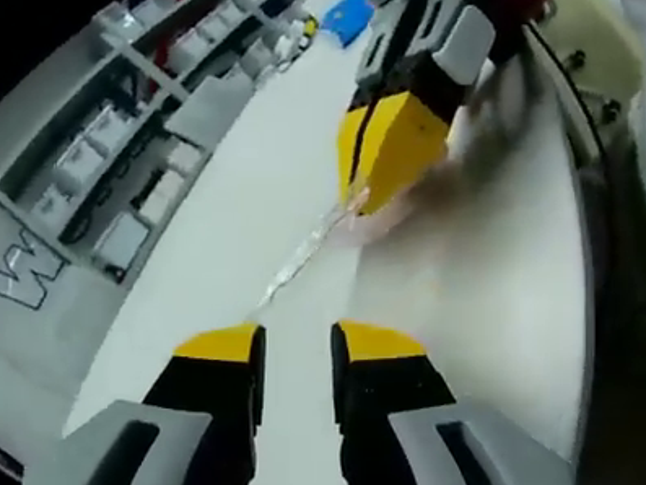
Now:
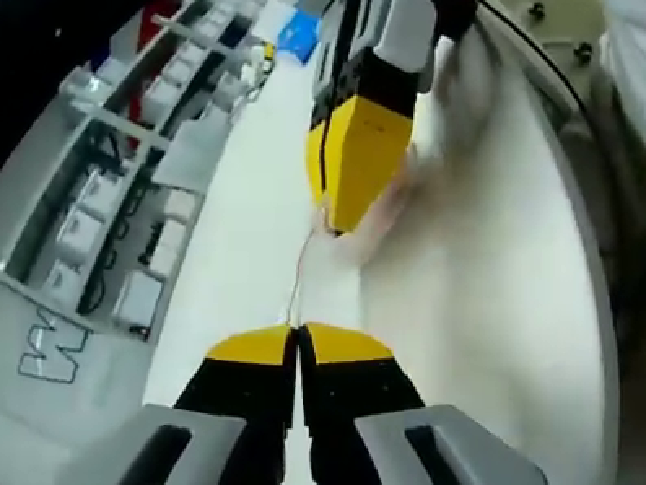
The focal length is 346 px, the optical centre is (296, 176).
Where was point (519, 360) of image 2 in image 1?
[501, 371]
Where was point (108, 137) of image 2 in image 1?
[129, 76]
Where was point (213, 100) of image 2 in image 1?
[241, 63]
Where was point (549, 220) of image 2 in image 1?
[555, 248]
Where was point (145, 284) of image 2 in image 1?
[132, 227]
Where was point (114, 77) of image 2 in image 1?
[149, 19]
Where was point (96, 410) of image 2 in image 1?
[55, 340]
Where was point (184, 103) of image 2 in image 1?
[212, 59]
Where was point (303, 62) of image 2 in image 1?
[344, 45]
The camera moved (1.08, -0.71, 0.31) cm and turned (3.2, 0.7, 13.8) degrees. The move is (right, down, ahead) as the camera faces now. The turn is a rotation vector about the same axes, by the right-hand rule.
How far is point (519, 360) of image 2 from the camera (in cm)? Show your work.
In image 1: (501, 371)
Lens distortion: too large to triangulate
Estimated depth ≈ 8.6 cm
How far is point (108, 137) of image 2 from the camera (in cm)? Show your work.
In image 1: (129, 76)
Lens distortion: too large to triangulate
Estimated depth ≈ 340.3 cm
